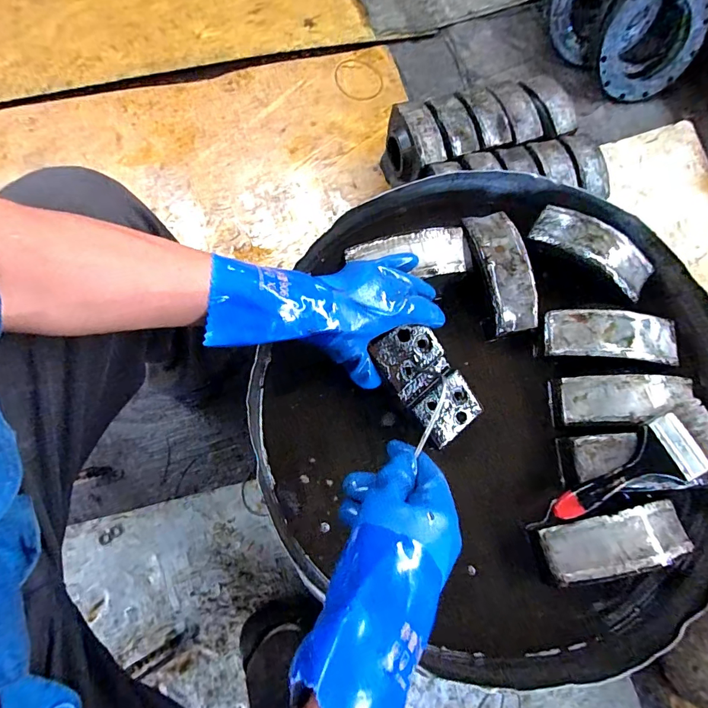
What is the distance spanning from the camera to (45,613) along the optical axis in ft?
1.086

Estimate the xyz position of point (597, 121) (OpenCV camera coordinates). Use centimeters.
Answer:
(62.3, -59.4, 103.7)

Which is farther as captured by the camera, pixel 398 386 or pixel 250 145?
pixel 250 145

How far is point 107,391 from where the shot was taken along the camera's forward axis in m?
0.425

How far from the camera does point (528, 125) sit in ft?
2.704

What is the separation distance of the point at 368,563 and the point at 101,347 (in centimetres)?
32.1

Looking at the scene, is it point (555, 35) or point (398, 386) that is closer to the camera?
point (398, 386)

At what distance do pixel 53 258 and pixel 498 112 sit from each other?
0.856 meters

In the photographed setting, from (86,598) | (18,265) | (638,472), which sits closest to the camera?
(18,265)

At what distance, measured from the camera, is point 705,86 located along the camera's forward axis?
1.043 meters

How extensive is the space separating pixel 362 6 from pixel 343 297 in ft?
3.626

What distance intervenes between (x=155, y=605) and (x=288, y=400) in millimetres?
519

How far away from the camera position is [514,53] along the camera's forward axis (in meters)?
1.080

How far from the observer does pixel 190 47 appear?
997mm

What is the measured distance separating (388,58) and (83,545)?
1.301m

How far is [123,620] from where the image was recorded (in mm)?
708

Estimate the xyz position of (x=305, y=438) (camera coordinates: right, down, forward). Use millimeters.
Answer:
(-59, 104, 498)

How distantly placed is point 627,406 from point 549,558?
0.629 ft

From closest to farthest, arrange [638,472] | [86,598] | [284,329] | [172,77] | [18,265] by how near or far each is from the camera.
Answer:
[18,265] < [284,329] < [638,472] < [86,598] < [172,77]

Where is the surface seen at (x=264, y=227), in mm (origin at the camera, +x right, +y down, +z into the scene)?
(-210, -296, 954)

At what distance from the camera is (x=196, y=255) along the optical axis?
0.345 m

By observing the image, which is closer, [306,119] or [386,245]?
[386,245]

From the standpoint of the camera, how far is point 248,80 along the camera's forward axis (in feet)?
3.364
